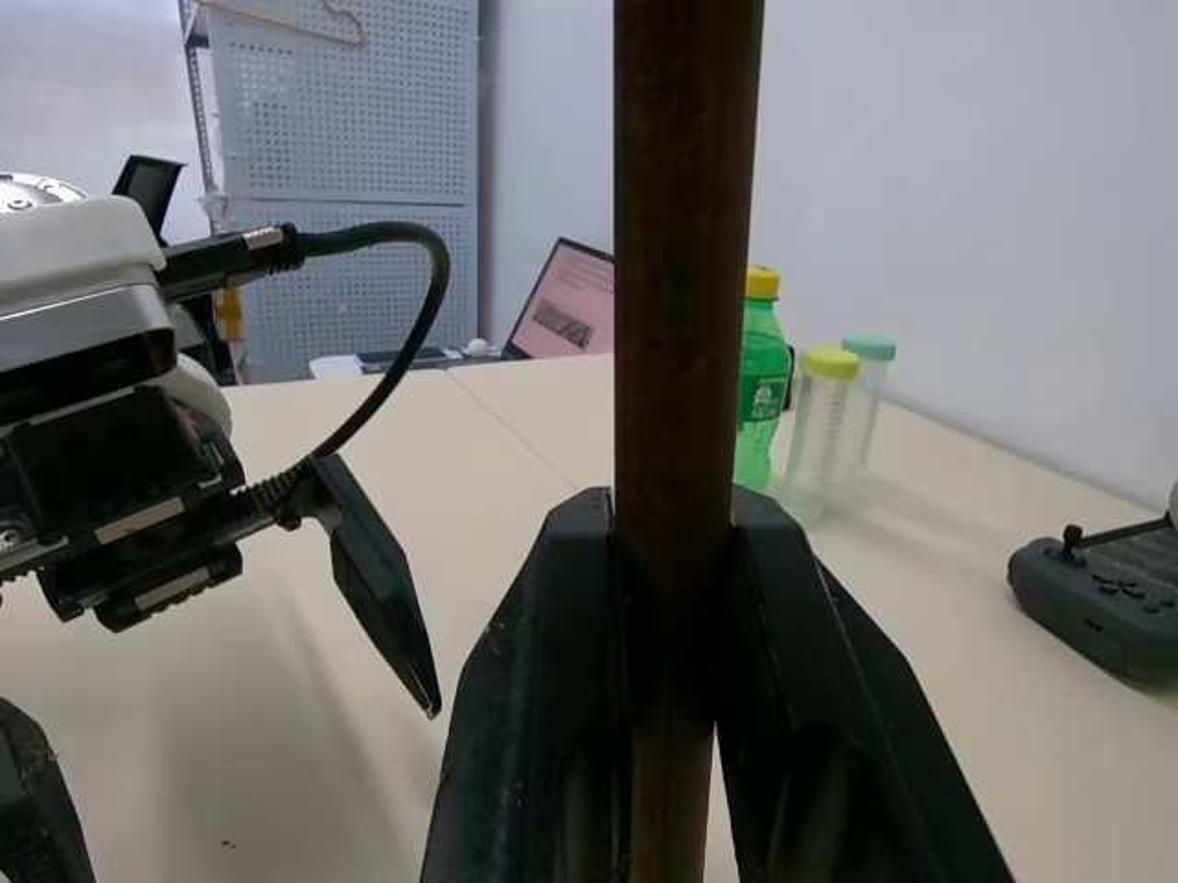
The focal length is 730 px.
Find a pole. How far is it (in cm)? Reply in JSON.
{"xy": [685, 54], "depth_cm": 6.0}
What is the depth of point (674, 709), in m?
0.079
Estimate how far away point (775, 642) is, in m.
0.062
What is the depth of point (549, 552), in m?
0.071
